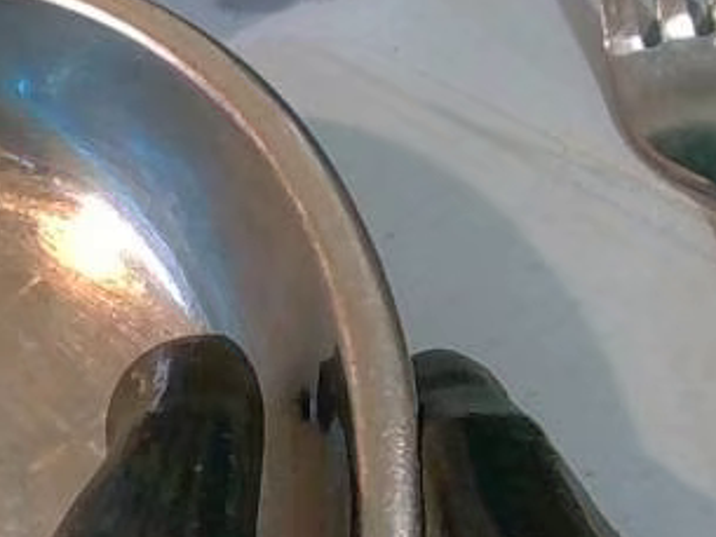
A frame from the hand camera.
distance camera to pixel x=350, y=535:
8 cm
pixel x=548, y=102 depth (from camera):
14 cm
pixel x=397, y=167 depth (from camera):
14 cm
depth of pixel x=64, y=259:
14 cm
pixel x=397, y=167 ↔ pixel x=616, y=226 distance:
3 cm
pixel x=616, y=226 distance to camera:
13 cm
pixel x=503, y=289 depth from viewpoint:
12 cm
